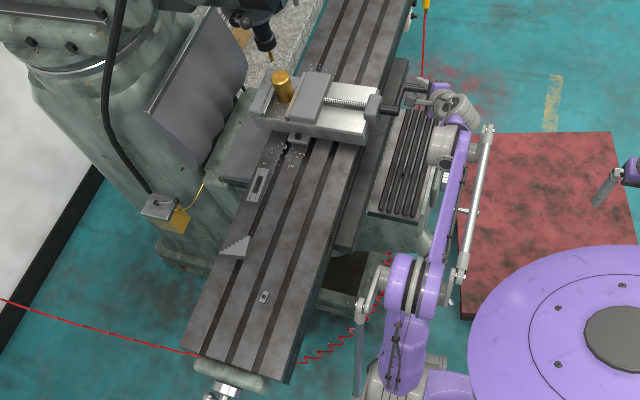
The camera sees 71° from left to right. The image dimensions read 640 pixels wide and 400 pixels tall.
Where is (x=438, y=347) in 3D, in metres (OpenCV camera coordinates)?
(0.505, 0.629, 1.925)

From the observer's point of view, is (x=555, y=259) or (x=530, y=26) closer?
(x=555, y=259)

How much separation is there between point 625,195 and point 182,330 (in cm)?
209.3

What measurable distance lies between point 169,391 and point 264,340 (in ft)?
4.188

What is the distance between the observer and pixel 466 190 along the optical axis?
6.903ft

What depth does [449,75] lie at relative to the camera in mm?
2602

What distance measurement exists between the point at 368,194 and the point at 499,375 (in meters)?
0.866

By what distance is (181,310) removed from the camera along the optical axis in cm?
218.9

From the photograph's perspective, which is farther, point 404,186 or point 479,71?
point 479,71

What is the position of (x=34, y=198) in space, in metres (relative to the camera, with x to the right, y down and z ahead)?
(-1.418, -0.007, 2.244)

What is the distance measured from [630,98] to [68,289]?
3.078 metres

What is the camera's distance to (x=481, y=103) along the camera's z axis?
8.122 feet

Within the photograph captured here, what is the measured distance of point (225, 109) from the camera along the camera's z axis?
4.586ft

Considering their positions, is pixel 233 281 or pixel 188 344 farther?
pixel 233 281

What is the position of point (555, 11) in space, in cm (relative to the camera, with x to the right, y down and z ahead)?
(140.8, -112.7, 270.1)

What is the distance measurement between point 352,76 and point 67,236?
1967mm

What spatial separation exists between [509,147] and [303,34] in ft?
4.704

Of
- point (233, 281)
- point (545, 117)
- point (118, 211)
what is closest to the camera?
point (233, 281)

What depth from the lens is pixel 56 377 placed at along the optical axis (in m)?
2.131

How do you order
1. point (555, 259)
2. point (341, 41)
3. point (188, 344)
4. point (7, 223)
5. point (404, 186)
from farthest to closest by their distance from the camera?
point (7, 223) > point (341, 41) > point (404, 186) > point (188, 344) > point (555, 259)

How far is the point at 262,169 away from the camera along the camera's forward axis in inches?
46.28

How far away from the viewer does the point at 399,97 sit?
3.753 ft

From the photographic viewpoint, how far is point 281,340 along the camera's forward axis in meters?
0.977
